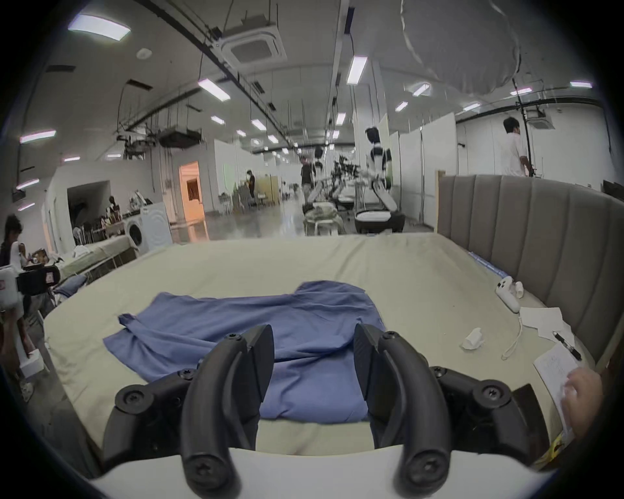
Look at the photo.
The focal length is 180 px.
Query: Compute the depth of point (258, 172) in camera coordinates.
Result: Its depth is about 7.398 metres.
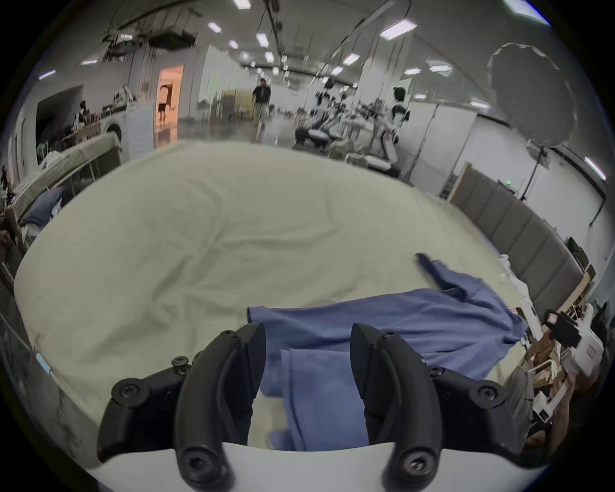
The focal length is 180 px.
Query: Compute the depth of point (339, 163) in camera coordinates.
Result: Its depth is about 0.916 metres.
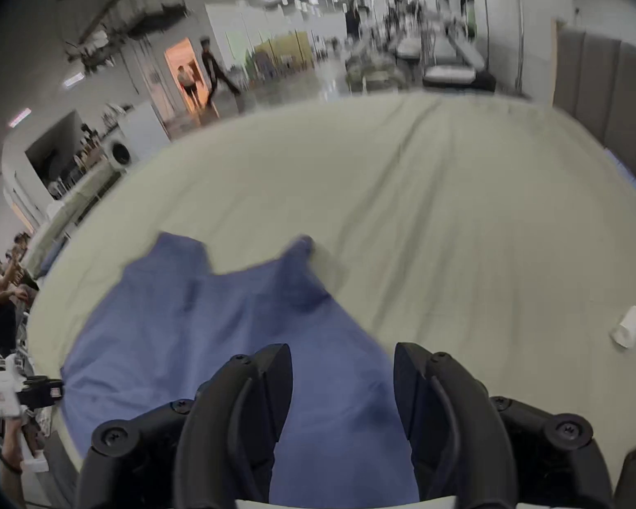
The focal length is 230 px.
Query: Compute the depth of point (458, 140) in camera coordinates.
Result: Its depth is about 0.350 metres.
